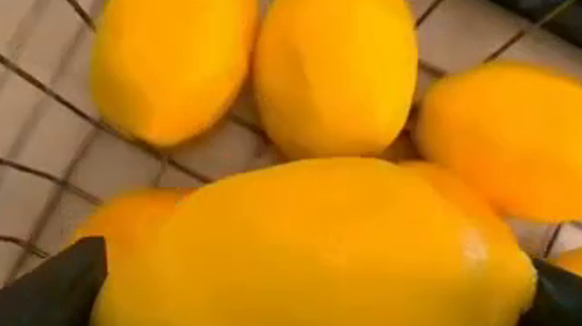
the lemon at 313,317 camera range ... 7.5 centimeters.
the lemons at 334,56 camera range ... 17.2 centimeters.
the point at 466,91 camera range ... 18.7 centimeters.
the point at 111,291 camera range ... 8.1 centimeters.
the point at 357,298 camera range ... 7.6 centimeters.
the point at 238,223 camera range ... 8.1 centimeters.
